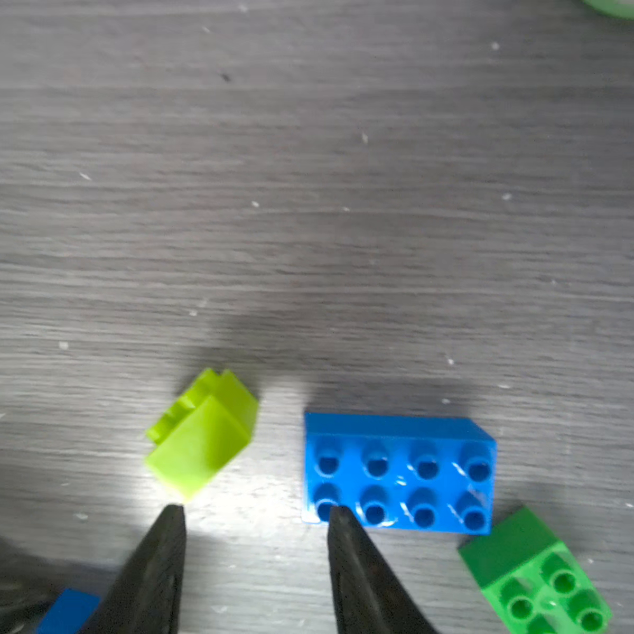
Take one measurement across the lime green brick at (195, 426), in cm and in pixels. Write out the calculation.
Actual size ≈ 2.6 cm
Edge pixels: (172, 405), (231, 458)
Apparent size = √((231 - 172)² + (458 - 405)²) = 79 px
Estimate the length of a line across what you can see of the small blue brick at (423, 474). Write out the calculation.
Actual size ≈ 6.1 cm
Edge pixels: (305, 470), (494, 477)
Apparent size = √((494 - 305)² + (477 - 470)²) = 189 px
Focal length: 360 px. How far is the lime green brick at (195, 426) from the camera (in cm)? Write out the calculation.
Depth = focal length · actual size / apparent size = 360 · 2.6 / 79 = 11.8 cm
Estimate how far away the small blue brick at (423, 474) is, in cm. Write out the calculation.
Depth = focal length · actual size / apparent size = 360 · 6.1 / 189 = 11.6 cm
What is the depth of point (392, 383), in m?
0.136
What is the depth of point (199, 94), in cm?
12.9
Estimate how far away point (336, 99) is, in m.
0.126
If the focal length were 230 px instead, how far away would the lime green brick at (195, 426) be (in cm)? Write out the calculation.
Depth = focal length · actual size / apparent size = 230 · 2.6 / 79 = 7.6 cm
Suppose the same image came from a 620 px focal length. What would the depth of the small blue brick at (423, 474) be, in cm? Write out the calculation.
Depth = focal length · actual size / apparent size = 620 · 6.1 / 189 = 20.0 cm
